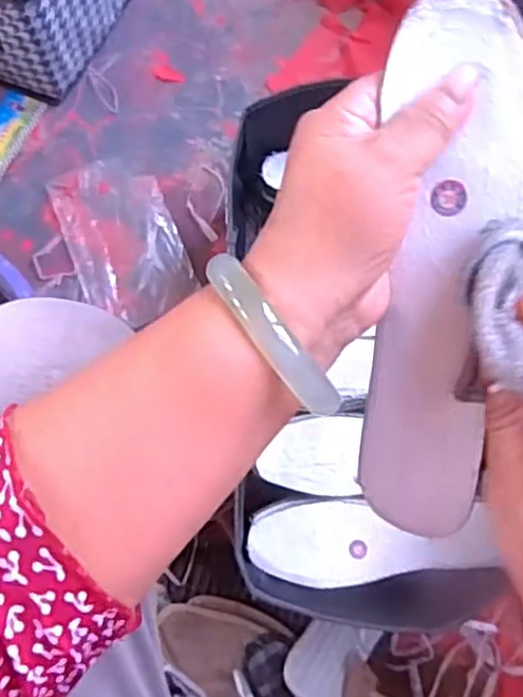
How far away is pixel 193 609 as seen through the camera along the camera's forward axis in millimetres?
737

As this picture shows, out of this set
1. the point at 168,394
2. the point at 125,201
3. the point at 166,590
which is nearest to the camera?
the point at 168,394

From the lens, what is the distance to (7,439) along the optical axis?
277 millimetres

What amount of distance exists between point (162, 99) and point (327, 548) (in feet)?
1.936

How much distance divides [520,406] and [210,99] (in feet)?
2.447

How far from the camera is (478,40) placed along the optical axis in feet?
0.897

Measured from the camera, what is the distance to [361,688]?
71.0 cm

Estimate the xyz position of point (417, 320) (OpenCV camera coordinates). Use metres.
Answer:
(0.065, -0.012, 0.300)

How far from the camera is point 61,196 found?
0.863 m

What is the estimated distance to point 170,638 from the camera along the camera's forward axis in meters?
0.735

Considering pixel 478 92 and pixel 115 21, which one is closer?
pixel 478 92

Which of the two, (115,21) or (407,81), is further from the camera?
(115,21)

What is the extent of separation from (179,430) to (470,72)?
17.8 centimetres

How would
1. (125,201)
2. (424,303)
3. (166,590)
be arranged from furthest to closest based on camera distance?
(125,201) > (166,590) > (424,303)

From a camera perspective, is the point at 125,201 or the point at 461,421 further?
the point at 125,201

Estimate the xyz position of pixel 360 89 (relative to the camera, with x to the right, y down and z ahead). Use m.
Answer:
(0.040, -0.105, 0.282)

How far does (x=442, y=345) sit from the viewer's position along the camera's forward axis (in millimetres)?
298

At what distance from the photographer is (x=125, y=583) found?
0.927 ft

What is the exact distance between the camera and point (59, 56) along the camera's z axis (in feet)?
2.699

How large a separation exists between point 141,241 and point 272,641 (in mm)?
459

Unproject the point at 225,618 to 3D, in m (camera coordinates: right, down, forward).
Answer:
(-0.036, 0.261, 0.741)

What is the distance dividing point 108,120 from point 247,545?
0.556 meters

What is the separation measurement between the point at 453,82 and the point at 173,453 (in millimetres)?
178
